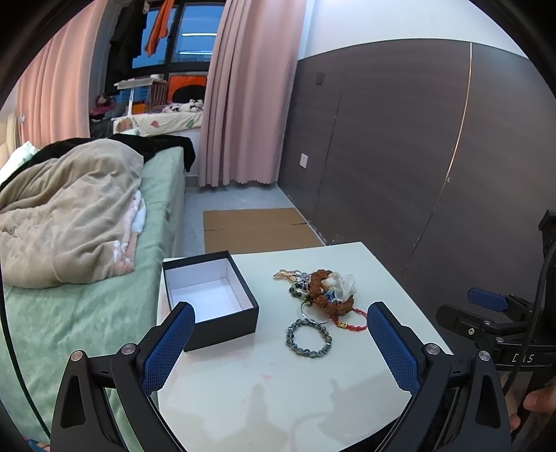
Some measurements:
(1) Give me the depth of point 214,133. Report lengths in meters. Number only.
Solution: 1.37
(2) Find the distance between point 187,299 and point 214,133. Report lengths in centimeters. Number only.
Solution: 143
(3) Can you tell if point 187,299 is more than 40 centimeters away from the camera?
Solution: No
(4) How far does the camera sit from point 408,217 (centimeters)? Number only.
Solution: 70
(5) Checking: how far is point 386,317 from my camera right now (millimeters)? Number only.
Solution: 86
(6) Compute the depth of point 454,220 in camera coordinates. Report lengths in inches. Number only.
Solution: 20
